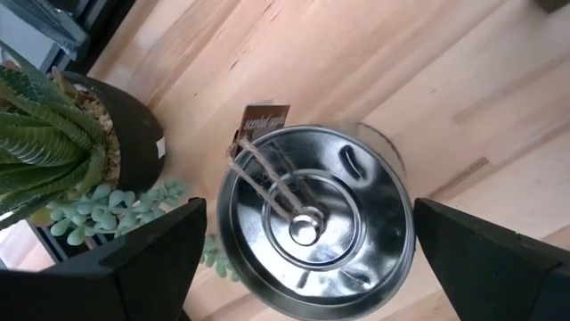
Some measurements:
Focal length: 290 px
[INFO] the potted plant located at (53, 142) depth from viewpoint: 5 in
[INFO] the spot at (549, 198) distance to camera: 6 in
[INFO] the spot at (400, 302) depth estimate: 7 in
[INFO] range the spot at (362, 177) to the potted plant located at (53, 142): 6 in
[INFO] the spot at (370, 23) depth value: 7 in
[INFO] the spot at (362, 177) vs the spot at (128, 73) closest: the spot at (362, 177)
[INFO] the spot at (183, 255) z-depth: 3 in
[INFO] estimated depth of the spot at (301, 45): 7 in
